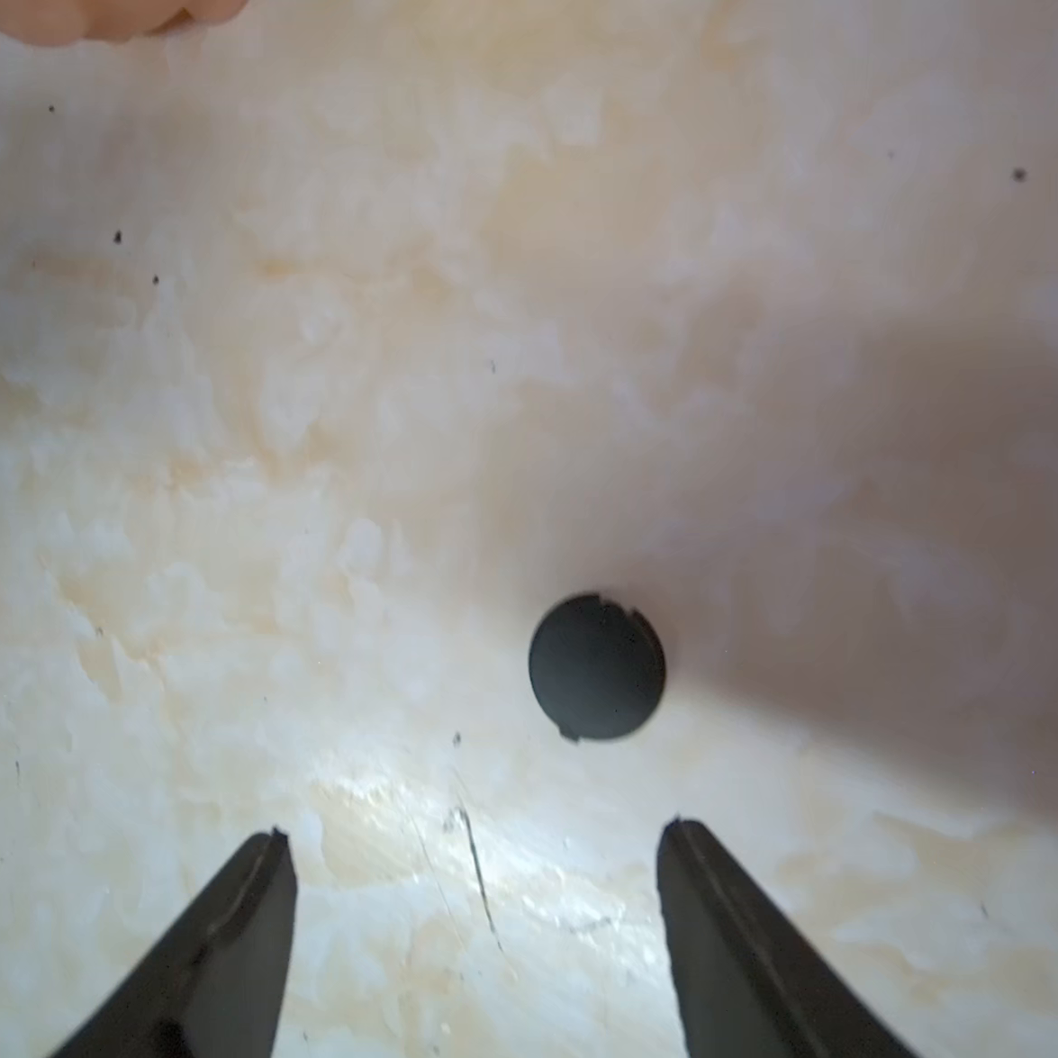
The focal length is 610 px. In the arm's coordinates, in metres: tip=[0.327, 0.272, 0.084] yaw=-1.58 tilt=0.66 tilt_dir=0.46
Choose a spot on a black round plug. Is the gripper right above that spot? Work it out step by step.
Black round plug: pixel (599, 668)
Spot straight below the gripper: (568, 752)
Gap right in the picture ≈ 0.009 m
Gap up in the picture ≈ 0.022 m
Picture right, in the arm's axes = (cos(yaw), sin(yaw)) = (cos(-1.58), sin(-1.58)) = (-0.009, -1.000)
Picture up, in the arm's axes = (-sin(yaw), cos(yaw)) = (1.000, -0.009)
Move = gap right × picture right + gap up × picture up = 0.009 × (-0.009, -1.000) + 0.022 × (1.000, -0.009) = (0.022, -0.009) m
New position = tip + move = (0.327, 0.272) + (0.022, -0.009) = (0.349, 0.263) m
Length of the move = √(0.022² + (-0.009)²) = 0.024 m
Lined up (within 0.02 m)? 0.024 ≥ 0.02, so no
